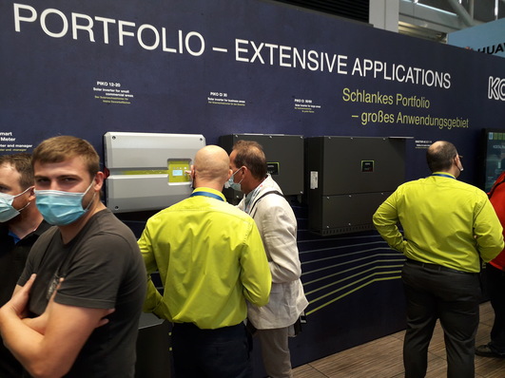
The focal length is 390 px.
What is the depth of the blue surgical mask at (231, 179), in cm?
202.0
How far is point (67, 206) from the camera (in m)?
0.950
